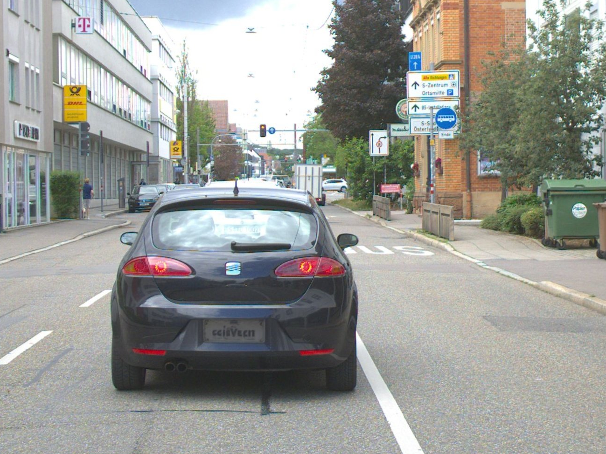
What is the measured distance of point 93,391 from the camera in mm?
11396

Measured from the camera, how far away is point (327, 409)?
1057cm

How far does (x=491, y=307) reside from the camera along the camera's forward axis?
19322 millimetres

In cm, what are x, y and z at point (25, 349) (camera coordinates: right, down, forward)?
(-257, 113, 1480)

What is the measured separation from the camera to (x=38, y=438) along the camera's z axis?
9.47 metres

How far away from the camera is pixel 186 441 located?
925 centimetres

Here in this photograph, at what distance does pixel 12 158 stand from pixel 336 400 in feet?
122

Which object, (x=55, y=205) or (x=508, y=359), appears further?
(x=55, y=205)

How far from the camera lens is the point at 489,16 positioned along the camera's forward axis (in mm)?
52908

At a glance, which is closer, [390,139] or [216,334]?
[216,334]

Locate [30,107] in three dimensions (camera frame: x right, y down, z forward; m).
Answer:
(-8.40, -3.65, 49.25)

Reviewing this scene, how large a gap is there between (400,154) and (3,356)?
6061 centimetres

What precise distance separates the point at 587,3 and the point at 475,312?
24.2 m

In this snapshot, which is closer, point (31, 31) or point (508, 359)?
point (508, 359)

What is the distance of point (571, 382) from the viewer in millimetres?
12261

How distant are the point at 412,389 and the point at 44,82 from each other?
42.0 meters

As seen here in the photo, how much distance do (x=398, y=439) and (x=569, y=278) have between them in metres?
15.6

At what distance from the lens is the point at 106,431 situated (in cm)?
969

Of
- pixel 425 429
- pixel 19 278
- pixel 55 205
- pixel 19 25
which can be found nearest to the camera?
pixel 425 429

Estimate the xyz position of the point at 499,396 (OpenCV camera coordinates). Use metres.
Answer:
(1.40, 1.20, 11.39)

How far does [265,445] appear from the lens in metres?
9.12

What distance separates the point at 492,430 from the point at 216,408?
1957 mm

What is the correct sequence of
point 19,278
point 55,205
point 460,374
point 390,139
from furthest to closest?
point 390,139 > point 55,205 > point 19,278 > point 460,374
